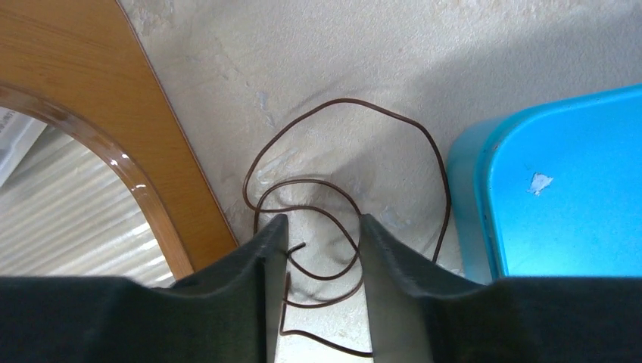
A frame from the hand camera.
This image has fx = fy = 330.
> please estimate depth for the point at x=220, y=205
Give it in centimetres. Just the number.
17.5
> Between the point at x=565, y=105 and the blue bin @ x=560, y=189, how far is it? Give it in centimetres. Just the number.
6.9
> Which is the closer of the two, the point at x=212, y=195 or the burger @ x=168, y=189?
not found
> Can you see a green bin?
nope
